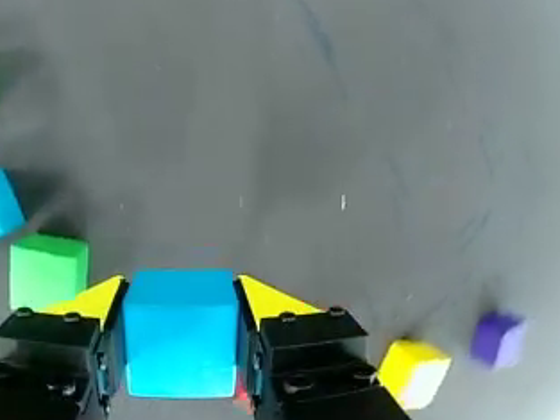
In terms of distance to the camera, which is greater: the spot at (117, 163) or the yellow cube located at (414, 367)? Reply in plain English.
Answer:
I'd go with the yellow cube located at (414, 367).
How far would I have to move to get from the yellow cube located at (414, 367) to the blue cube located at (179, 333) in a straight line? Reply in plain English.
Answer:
About 15.7 centimeters, straight-line.
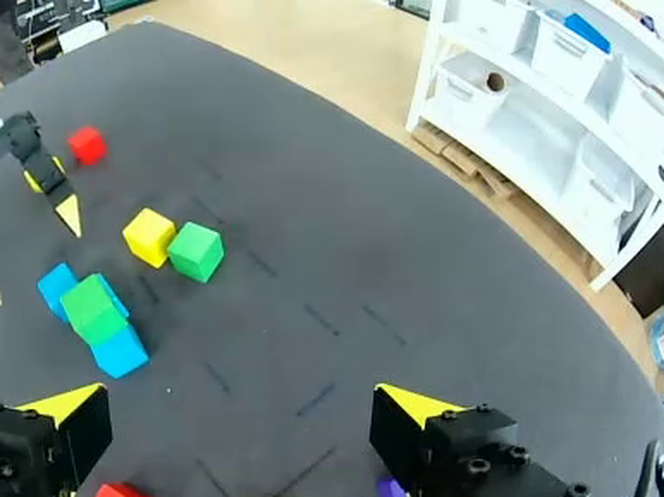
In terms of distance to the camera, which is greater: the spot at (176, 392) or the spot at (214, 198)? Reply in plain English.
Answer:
I'd go with the spot at (214, 198).
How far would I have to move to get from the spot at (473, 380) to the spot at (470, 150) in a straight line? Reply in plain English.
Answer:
About 151.1 centimeters, straight-line.
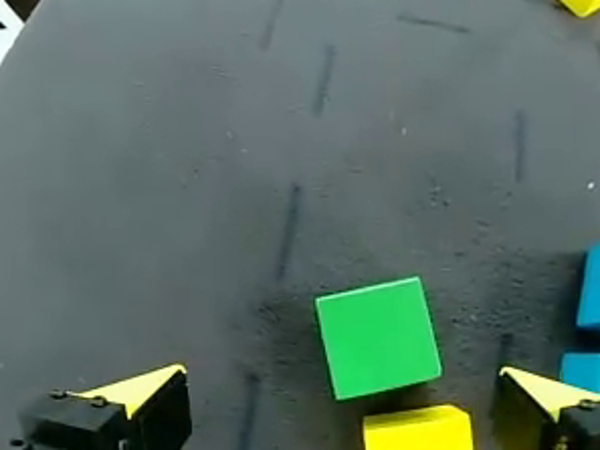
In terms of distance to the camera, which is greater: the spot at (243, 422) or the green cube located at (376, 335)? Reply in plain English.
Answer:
I'd go with the spot at (243, 422).
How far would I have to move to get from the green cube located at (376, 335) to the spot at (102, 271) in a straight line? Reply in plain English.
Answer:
About 11.4 centimeters, straight-line.
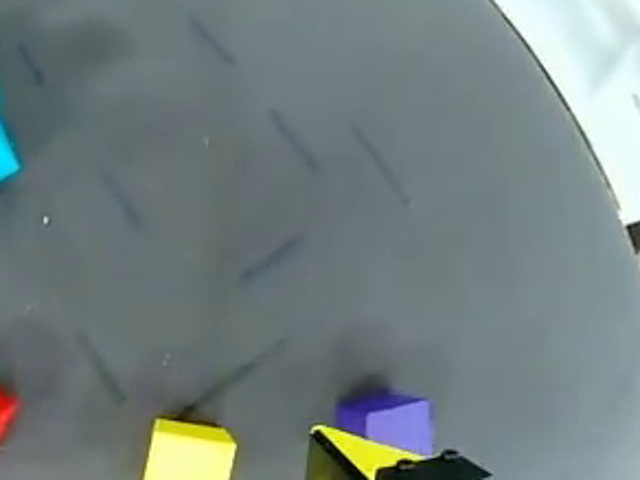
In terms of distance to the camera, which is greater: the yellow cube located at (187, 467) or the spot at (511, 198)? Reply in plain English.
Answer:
I'd go with the spot at (511, 198).
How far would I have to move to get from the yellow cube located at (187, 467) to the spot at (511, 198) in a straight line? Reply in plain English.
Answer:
About 22.1 centimeters, straight-line.
